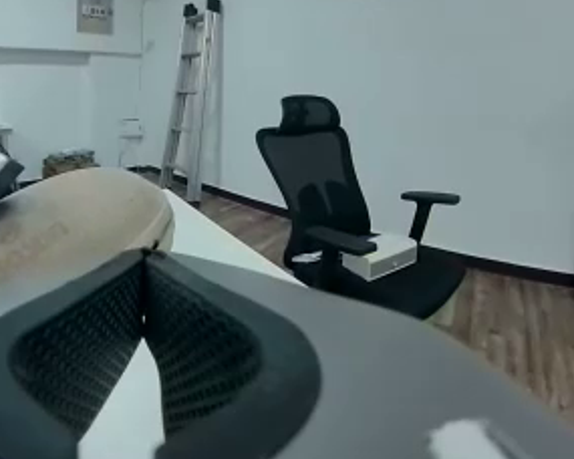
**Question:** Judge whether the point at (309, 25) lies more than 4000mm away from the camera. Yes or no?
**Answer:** no

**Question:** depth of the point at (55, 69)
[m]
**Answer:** Close to 1.870m.

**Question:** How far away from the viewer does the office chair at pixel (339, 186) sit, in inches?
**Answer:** That's 54.5in.

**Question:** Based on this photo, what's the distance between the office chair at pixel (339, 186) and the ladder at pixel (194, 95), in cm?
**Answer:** Roughly 159.5cm.

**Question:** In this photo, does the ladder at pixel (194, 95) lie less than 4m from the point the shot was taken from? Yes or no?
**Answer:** yes

